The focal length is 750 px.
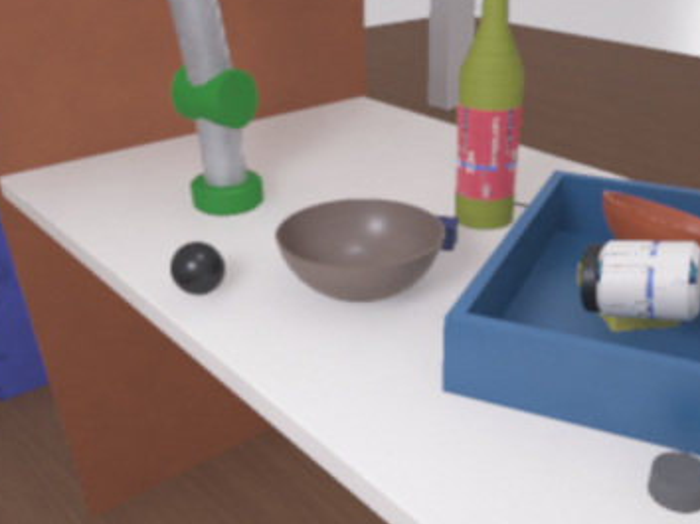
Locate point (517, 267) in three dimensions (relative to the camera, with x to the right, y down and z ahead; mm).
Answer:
(171, 6, 756)

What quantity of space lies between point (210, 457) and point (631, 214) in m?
1.148

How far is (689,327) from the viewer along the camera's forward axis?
71.0 centimetres

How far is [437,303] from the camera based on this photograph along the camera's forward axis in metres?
0.777

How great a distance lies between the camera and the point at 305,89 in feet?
4.701

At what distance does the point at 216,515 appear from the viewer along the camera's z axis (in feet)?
4.720

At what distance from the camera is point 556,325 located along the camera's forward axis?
2.373ft

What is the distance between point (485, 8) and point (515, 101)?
106 millimetres

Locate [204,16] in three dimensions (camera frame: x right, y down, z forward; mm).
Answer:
(-164, -279, 900)

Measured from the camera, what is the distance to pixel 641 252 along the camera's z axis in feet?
2.089

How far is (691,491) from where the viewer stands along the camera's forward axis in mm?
489

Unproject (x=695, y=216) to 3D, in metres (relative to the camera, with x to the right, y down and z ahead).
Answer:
(0.383, -0.051, 0.810)

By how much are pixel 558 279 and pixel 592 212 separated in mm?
132

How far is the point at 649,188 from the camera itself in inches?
33.38

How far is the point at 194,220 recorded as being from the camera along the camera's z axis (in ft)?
3.253
